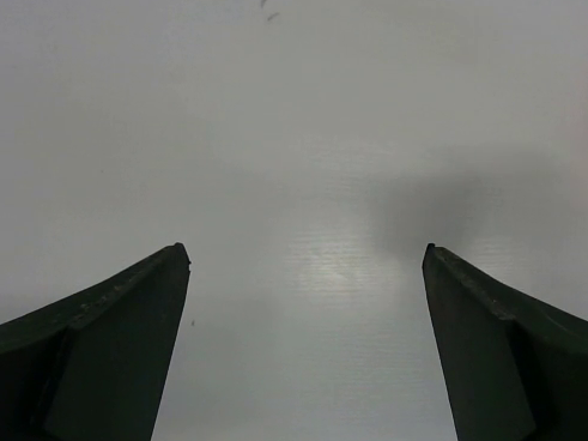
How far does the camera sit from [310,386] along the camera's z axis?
0.357m

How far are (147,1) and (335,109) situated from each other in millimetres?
181

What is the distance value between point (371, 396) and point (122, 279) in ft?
0.951

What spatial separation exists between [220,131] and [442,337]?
28.8 centimetres

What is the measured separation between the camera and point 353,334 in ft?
1.201

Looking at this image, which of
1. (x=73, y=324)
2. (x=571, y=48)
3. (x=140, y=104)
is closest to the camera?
(x=73, y=324)

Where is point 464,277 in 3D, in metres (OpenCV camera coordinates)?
(0.041, 0.014, 0.111)

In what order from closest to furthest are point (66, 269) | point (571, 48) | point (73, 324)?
point (73, 324) < point (66, 269) < point (571, 48)

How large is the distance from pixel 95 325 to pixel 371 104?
344 mm

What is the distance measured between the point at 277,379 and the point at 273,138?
0.187 m

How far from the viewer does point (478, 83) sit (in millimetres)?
414

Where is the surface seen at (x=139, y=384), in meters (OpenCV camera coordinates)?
(-0.037, 0.039, 0.116)

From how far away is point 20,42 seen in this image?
37.3 centimetres

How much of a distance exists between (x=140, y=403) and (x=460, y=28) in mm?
424

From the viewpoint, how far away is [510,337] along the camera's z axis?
81 millimetres

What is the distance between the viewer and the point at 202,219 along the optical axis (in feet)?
1.204

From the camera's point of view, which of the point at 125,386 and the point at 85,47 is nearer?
the point at 125,386

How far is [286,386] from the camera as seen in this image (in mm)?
355

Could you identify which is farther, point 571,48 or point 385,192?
point 571,48

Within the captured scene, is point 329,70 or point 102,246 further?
point 329,70

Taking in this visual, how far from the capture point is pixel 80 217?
1.173ft

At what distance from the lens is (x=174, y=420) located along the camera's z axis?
34.3cm

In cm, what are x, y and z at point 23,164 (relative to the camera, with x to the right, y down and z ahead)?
(-20.1, -4.2, 35.9)
